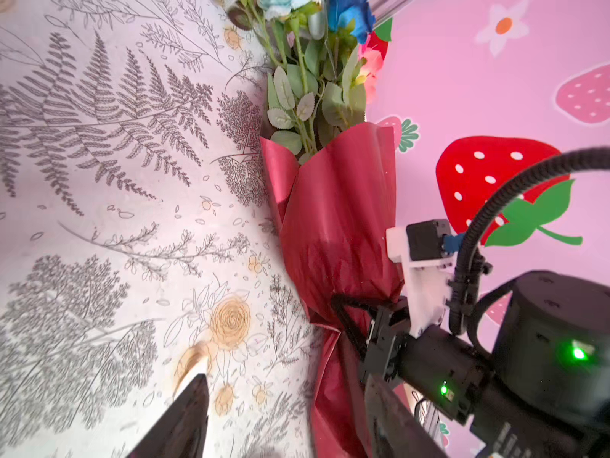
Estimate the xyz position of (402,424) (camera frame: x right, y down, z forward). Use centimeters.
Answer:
(2.6, 4.9, 6.7)

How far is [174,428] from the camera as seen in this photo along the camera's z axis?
63 mm

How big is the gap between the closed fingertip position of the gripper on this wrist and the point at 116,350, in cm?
12.1

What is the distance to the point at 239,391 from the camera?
0.206 m

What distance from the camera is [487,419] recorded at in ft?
0.567

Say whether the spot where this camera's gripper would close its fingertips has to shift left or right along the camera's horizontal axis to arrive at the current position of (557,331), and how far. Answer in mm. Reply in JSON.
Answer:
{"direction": "right", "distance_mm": 134}

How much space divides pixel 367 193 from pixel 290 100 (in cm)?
12.4

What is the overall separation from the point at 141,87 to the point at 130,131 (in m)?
0.034

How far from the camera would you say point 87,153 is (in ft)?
0.485

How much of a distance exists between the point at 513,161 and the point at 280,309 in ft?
1.411

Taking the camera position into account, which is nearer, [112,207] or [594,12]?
[112,207]

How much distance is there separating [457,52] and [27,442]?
626 mm

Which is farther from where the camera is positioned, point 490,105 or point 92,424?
point 490,105

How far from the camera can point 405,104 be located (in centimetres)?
50.6

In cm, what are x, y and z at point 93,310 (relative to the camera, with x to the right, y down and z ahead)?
(-12.3, 4.4, 13.9)

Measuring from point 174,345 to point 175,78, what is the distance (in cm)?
18.9

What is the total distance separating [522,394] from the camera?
153 millimetres

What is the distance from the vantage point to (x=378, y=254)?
248 millimetres

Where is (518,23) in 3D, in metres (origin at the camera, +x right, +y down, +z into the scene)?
(0.304, -0.274, 0.400)

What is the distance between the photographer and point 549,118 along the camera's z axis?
0.398m

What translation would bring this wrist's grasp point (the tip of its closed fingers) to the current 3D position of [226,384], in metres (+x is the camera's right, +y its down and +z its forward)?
(-0.057, 0.062, 0.106)

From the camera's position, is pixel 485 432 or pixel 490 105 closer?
pixel 485 432

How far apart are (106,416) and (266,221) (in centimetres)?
17.7

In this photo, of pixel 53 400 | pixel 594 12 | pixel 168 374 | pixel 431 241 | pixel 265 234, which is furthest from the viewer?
pixel 594 12

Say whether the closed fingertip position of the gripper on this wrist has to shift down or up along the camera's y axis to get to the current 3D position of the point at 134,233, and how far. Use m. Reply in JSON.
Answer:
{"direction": "up", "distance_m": 0.052}

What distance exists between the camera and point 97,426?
0.132 m

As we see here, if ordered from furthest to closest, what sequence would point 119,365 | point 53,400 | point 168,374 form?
point 168,374 > point 119,365 > point 53,400
